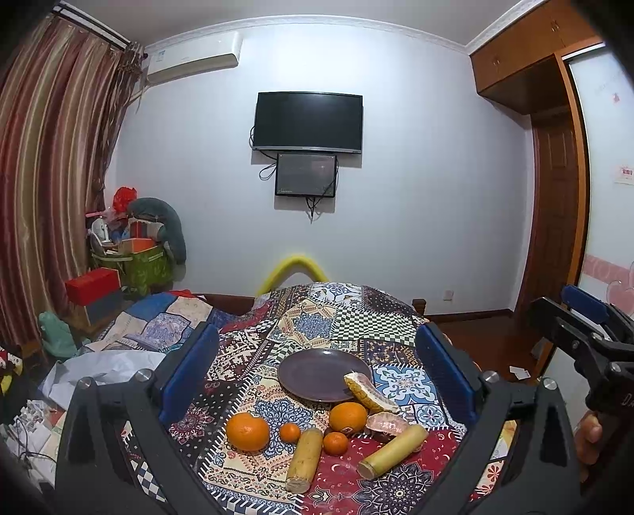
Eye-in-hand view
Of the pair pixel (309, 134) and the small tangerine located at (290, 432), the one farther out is pixel (309, 134).
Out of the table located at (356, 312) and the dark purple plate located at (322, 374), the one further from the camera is the table.
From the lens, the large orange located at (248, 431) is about 26 cm away.
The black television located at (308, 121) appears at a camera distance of 143 cm.
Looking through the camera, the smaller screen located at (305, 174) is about 151 cm away.
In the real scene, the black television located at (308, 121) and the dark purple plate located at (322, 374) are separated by 148 cm, point to point.
